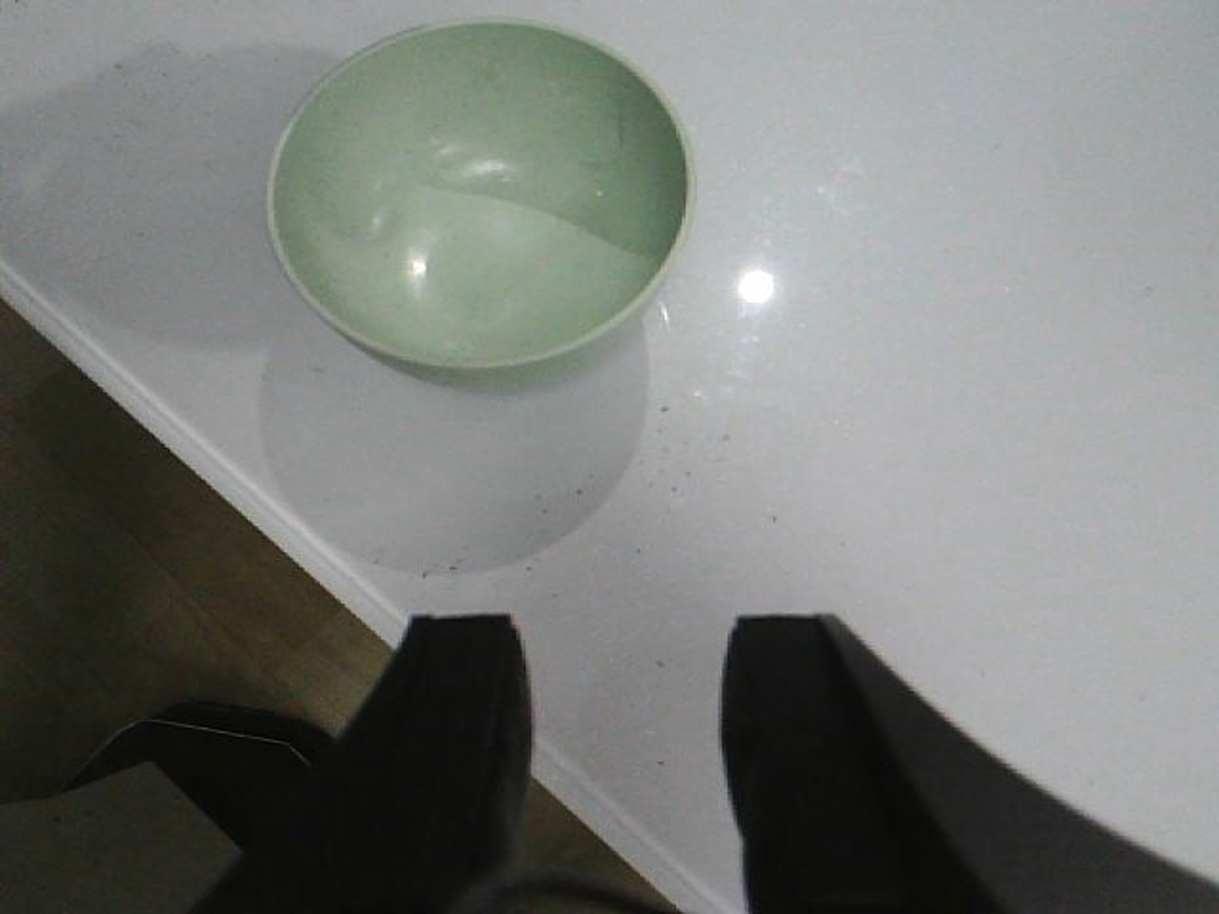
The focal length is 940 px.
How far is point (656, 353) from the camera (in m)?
0.342
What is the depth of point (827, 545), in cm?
31.5
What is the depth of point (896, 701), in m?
0.091
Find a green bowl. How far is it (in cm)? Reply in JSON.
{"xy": [484, 181], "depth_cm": 34.6}
